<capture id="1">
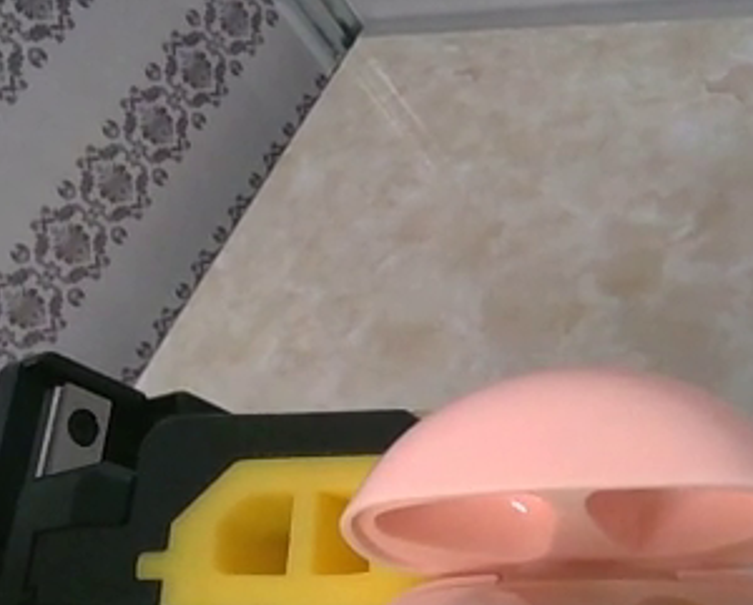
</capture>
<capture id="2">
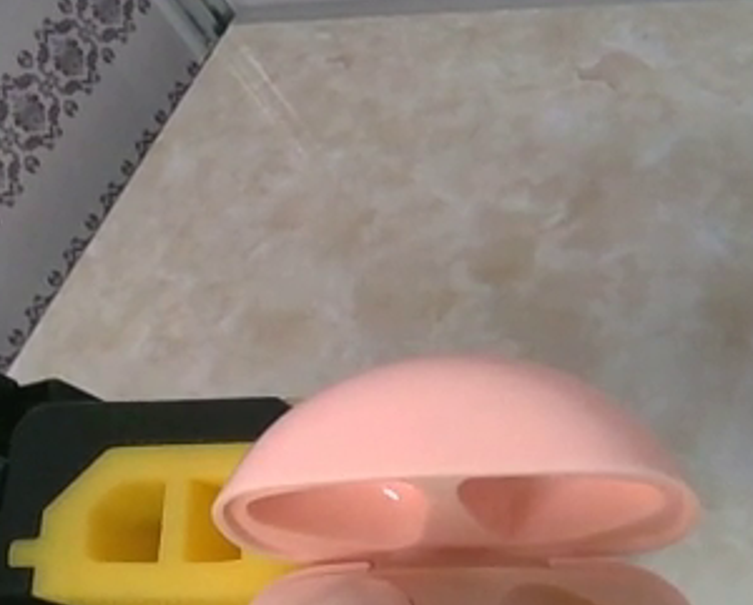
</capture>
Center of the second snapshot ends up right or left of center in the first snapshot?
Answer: right
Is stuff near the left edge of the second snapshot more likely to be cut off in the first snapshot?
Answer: no
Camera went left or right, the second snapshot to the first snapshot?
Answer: left
